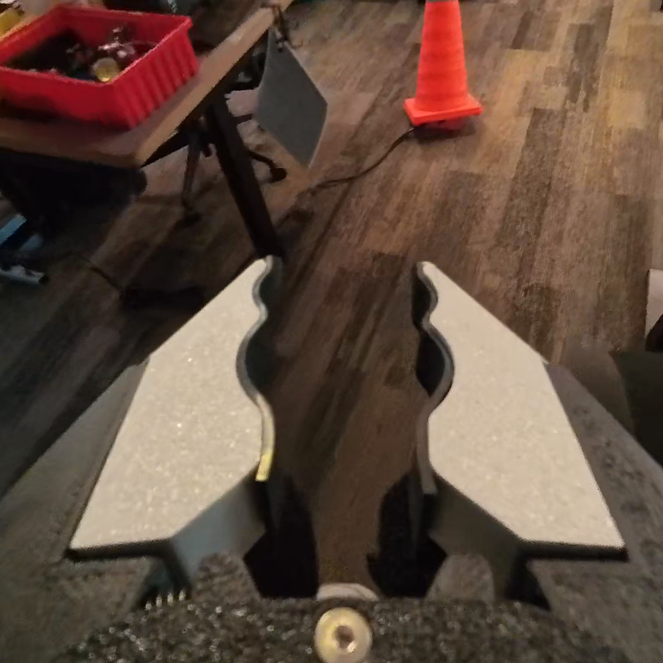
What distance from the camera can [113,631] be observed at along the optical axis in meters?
0.053

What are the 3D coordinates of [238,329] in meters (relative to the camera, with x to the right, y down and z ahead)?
(-0.020, -0.001, 0.104)

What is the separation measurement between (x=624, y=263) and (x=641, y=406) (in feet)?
2.970

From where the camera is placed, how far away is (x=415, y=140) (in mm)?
2041

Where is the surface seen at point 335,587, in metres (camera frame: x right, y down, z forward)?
(0.012, 0.595, 1.127)

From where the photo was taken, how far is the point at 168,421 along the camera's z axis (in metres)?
0.083

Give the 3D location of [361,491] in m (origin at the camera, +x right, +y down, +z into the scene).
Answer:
(0.082, 0.422, 1.270)

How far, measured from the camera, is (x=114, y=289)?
5.952ft

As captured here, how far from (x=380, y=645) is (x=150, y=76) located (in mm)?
1113

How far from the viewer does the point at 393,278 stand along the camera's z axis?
5.359 ft

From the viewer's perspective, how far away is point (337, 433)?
1.365 m

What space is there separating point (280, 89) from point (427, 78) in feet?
2.405

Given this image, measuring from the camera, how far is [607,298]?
4.785ft

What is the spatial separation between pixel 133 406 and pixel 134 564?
30mm

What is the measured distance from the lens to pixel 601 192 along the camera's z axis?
1702mm

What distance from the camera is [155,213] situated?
2.021 m
